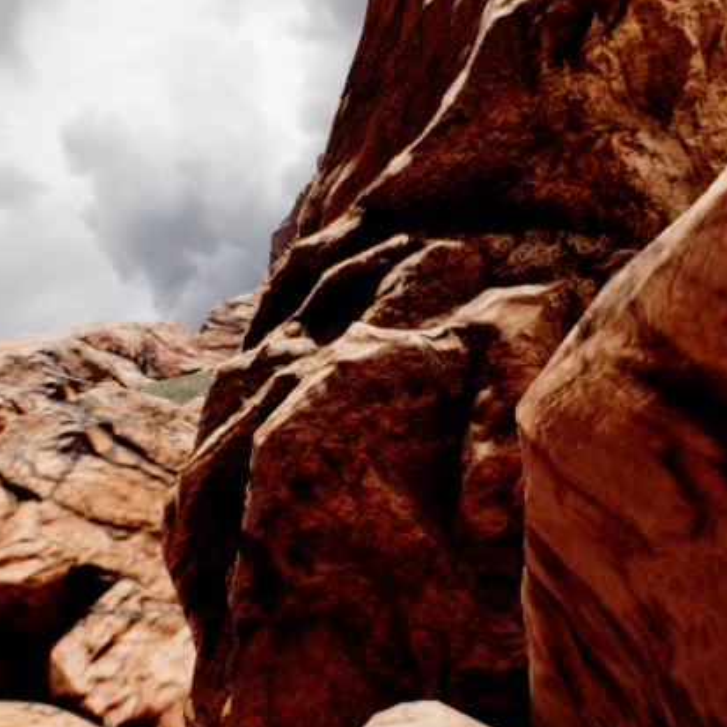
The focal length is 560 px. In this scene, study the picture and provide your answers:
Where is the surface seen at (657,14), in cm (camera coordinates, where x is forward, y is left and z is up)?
(1147, -571, 670)

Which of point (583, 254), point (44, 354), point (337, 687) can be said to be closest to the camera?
point (337, 687)

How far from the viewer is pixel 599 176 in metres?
11.5

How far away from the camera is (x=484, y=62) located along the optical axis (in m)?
12.1

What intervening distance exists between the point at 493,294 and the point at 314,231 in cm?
1218

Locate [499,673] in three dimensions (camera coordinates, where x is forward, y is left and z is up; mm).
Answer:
(7790, -1959, -4487)

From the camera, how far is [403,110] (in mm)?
17897

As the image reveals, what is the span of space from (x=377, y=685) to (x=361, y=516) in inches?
100

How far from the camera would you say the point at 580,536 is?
14.9 ft

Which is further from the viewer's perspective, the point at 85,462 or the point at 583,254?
the point at 85,462

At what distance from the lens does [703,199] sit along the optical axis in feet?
13.8

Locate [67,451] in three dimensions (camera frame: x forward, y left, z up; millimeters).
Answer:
(27699, 14633, -4443)

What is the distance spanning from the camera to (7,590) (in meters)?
21.4

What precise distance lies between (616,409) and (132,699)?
828 inches

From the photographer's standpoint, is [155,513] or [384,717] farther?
[155,513]

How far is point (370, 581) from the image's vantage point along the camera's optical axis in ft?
27.1

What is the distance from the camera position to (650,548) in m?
4.06

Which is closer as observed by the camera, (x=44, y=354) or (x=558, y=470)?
(x=558, y=470)

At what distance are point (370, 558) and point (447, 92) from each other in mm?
13017

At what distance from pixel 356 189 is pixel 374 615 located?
14.3 meters

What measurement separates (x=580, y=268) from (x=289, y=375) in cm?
581

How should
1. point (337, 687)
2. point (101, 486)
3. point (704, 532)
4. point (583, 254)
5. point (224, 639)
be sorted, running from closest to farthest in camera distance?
point (704, 532)
point (337, 687)
point (583, 254)
point (224, 639)
point (101, 486)

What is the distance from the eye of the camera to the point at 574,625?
4.67 metres
